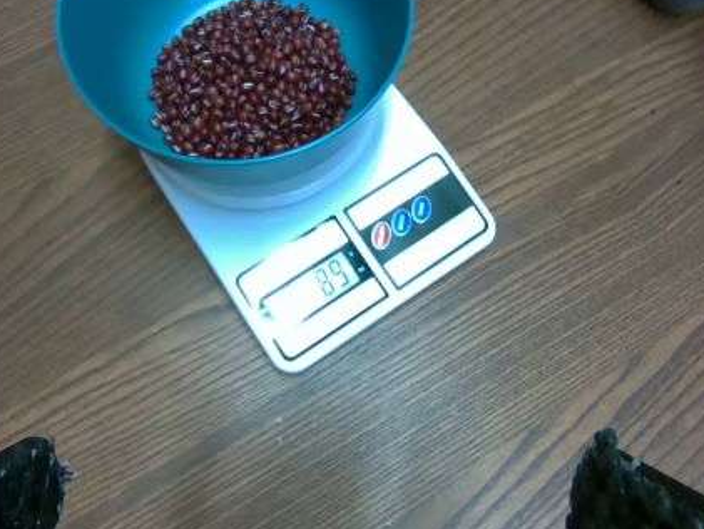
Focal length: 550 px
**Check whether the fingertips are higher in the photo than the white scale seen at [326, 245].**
no

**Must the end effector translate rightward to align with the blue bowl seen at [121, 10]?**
no

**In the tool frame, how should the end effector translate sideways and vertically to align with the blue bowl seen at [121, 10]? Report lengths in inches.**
left by 4.3 / up by 2.9

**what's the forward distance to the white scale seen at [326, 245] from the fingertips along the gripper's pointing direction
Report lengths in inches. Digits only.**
8.5

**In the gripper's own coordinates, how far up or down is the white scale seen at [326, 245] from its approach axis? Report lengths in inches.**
down by 1.9

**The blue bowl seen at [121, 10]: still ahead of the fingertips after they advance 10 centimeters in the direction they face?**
yes

